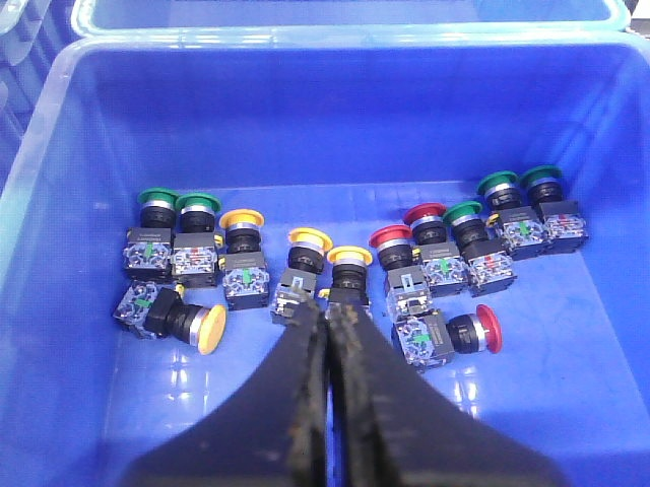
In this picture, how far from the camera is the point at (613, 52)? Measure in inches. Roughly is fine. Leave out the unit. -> 15
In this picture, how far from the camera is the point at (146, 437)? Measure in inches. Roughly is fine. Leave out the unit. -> 14
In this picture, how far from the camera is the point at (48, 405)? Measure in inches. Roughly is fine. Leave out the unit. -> 11
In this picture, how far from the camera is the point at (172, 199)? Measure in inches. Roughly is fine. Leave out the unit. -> 17
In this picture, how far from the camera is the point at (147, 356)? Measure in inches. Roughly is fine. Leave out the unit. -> 15
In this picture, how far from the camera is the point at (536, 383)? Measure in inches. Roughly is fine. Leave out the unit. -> 15
